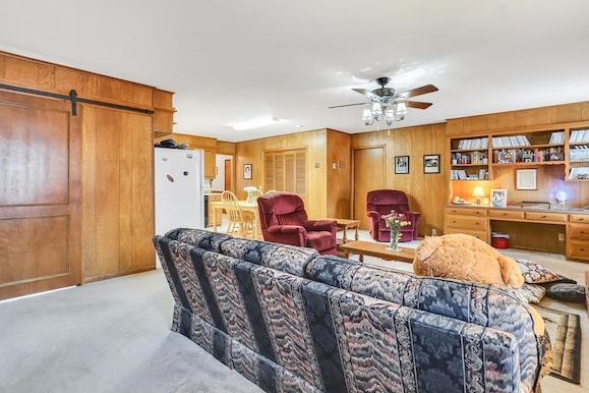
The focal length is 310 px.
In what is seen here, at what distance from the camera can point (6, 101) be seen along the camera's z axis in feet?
9.10

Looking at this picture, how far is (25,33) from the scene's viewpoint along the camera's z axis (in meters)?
2.38

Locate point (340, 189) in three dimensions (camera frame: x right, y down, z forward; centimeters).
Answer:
(102, -16, 700)

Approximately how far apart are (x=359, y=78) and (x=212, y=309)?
2827mm

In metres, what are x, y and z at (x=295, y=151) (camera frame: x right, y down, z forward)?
(0.01, -1.08, 7.33)

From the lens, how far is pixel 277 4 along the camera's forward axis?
2039mm

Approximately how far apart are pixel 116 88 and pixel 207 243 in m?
2.71

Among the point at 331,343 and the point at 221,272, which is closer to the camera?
the point at 331,343

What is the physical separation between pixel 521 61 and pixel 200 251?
134 inches

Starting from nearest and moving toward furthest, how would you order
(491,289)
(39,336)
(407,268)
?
(491,289) < (39,336) < (407,268)

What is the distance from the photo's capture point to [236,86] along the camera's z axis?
3.76 meters

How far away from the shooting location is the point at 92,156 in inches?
130

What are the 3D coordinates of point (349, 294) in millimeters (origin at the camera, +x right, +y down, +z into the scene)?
(204, 368, 1180)

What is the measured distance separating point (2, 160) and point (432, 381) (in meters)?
3.73

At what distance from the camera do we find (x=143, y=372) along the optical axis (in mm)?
1828

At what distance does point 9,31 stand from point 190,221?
2.56 metres

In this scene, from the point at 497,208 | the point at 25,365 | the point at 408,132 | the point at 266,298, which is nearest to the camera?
the point at 266,298

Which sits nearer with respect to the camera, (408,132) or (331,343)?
(331,343)

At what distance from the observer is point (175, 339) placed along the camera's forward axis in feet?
7.22

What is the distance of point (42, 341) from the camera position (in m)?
2.15

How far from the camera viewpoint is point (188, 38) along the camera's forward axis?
2511mm

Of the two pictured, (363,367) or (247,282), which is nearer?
(363,367)

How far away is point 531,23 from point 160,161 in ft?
12.7
